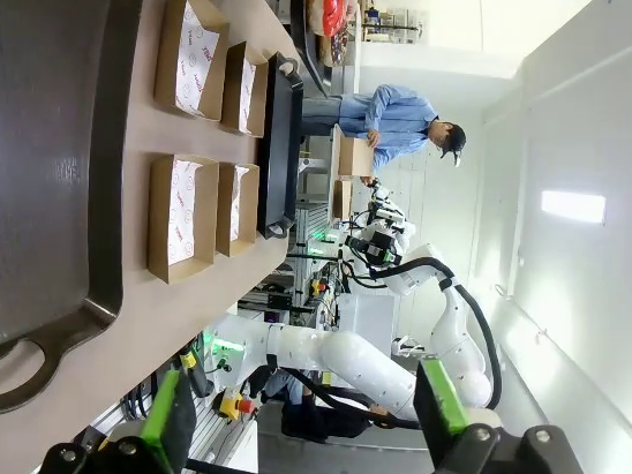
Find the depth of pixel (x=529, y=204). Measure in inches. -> About 142.1 in.
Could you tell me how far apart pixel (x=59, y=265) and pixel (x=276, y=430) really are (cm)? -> About 425.4 cm.
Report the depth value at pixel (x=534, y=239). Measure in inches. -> About 136.8 in.
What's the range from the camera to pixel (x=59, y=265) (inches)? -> About 11.6 in.
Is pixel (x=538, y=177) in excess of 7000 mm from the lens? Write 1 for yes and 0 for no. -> 0
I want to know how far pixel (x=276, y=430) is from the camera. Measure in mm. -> About 4040 mm.
